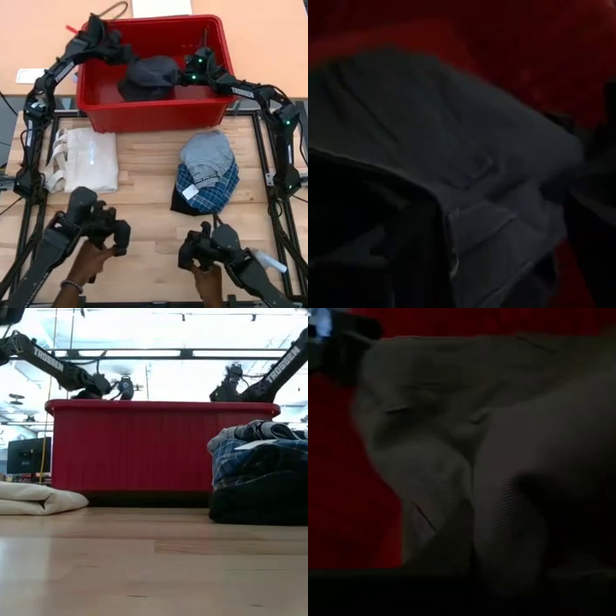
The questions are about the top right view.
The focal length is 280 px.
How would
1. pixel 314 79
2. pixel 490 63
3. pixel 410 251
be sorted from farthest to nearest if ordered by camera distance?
pixel 490 63, pixel 314 79, pixel 410 251

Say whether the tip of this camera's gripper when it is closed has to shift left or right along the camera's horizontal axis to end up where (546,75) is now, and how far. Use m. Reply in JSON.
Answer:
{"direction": "right", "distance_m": 0.105}

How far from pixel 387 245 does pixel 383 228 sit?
1.0cm

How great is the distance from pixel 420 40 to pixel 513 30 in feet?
0.428

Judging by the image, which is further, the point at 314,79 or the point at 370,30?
the point at 370,30

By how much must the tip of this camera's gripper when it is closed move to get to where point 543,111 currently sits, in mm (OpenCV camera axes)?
(110, -86, 315)

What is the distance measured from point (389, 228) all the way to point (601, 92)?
1.218ft

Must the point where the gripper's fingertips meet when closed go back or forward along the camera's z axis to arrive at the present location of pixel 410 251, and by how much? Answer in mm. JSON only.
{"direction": "back", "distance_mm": 37}

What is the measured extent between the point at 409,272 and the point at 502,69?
397 millimetres

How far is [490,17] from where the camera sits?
15.64 inches

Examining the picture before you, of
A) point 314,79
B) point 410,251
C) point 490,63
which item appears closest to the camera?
point 410,251

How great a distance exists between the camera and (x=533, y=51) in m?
0.388

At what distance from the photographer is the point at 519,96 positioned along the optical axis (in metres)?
0.435

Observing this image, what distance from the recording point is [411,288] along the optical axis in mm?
74

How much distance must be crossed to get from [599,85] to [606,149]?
0.162 meters

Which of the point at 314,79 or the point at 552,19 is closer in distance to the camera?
the point at 314,79

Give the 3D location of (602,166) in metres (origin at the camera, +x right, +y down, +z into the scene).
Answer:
(0.112, 0.010, 0.212)

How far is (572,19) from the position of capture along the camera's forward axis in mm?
342

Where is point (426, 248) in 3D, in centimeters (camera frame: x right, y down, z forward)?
(-1.1, 2.8, 8.4)

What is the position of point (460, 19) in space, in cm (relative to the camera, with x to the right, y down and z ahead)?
(-0.1, -20.1, 41.8)

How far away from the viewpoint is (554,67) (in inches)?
15.04

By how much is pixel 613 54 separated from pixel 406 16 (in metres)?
0.262

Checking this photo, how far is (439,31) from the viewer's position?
40.2 centimetres

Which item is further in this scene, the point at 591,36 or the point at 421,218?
the point at 591,36

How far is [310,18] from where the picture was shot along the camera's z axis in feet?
0.818

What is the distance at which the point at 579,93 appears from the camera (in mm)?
381

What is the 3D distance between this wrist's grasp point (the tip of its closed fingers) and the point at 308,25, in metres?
0.253
